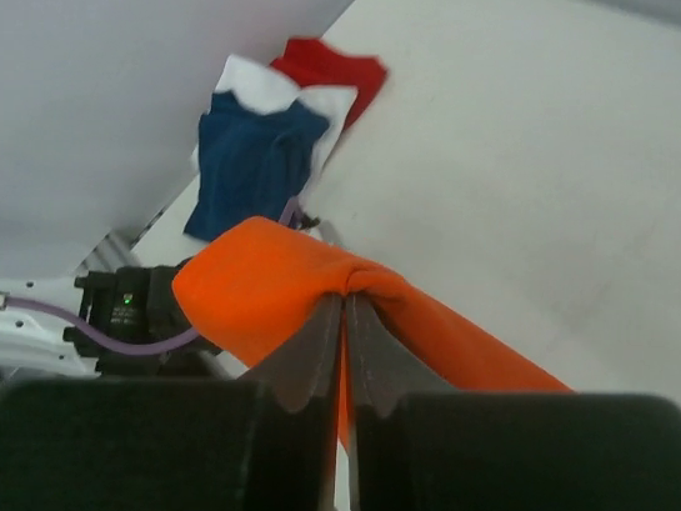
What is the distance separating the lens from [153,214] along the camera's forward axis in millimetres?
866

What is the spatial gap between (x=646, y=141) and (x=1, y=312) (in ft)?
2.21

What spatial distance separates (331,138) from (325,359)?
0.63m

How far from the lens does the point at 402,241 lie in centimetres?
62.5

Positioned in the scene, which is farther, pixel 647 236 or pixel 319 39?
pixel 319 39

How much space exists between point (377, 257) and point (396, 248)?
27 millimetres

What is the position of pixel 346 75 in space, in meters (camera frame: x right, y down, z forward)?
(0.010, -0.281, 0.754)

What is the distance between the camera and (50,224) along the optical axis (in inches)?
29.80

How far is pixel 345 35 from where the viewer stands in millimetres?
814

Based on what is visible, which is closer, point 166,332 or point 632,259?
point 166,332

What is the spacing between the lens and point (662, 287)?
492mm

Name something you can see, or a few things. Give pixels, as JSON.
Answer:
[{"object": "orange t-shirt", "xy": [255, 290]}]

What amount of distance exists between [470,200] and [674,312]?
0.25m

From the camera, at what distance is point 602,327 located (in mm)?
499

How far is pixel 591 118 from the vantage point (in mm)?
591

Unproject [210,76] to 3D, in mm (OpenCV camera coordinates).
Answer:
(-214, -295, 797)

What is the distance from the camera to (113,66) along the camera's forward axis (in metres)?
0.69

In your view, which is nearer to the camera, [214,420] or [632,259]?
[214,420]
